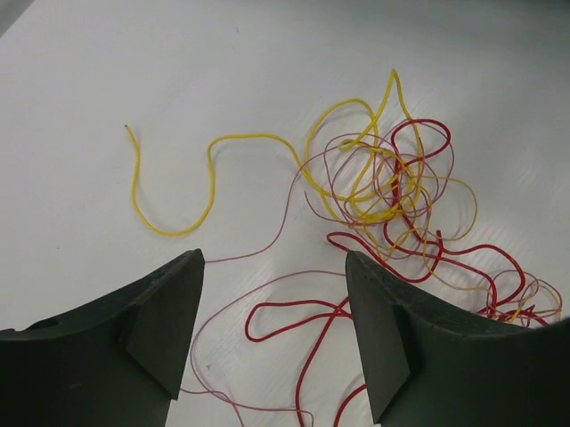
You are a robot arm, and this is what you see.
the point at (104, 409) camera range = 7.3 centimetres
the point at (87, 168) camera range = 32.5 centimetres
the point at (220, 86) camera range = 32.4 centimetres
the point at (256, 238) camera range = 30.2 centimetres
the point at (428, 149) camera range = 29.9 centimetres
